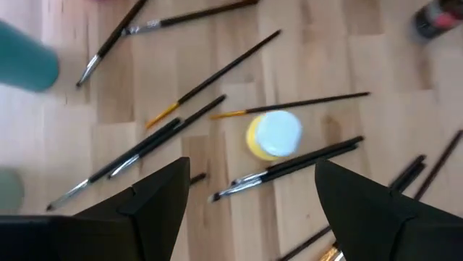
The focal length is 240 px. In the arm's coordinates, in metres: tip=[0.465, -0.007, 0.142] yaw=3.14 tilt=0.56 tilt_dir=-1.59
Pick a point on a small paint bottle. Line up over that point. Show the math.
Small paint bottle: at (273, 133)
Spot straight below the gripper: (243, 178)
Gap right in the picture ≈ 0.014 m
Gap up in the picture ≈ 0.023 m
Picture right, in the arm's axes = (cos(yaw), sin(yaw)) = (cos(3.14), sin(3.14)) = (-1.000, 0.002)
Picture up, in the arm's axes = (-sin(yaw), cos(yaw)) = (-0.002, -1.000)
Move = gap right · picture right + gap up · picture up = 0.014 · (-1.000, 0.002) + 0.023 · (-0.002, -1.000) = (-0.014, -0.023) m
New position = tip + move = (0.465, -0.007) + (-0.014, -0.023) = (0.451, -0.030) m
Length of the move = √((-0.014)² + (-0.023)²) = 0.027 m
Lined up before the move (within 0.02 m)? 0.027 ≥ 0.02, so no
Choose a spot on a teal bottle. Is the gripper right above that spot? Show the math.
Teal bottle: at (30, 66)
Spot straight below the gripper: (243, 178)
Gap right in the picture ≈ -0.187 m
Gap up in the picture ≈ 0.096 m
Picture right, in the arm's axes = (cos(yaw), sin(yaw)) = (cos(3.14), sin(3.14)) = (-1.000, 0.002)
Picture up, in the arm's axes = (-sin(yaw), cos(yaw)) = (-0.002, -1.000)
Move = gap right · picture right + gap up · picture up = -0.187 · (-1.000, 0.002) + 0.096 · (-0.002, -1.000) = (0.187, -0.096) m
New position = tip + move = (0.465, -0.007) + (0.187, -0.096) = (0.652, -0.103) m
Length of the move = √(0.187² + (-0.096)²) = 0.210 m
Lined up (within 0.02 m)? 0.210 ≥ 0.02, so no
